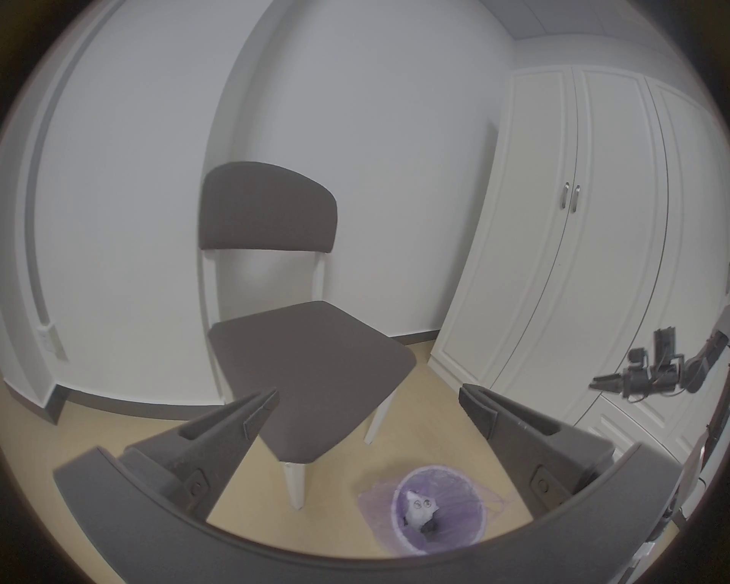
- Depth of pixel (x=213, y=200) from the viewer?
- That's 311 mm.
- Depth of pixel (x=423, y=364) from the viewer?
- That's 1142 mm.
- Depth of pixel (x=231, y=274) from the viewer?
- That's 644 mm.
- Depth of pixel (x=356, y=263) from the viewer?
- That's 881 mm.
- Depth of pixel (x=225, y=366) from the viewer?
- That's 301 mm.
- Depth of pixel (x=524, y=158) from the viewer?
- That's 604 mm.
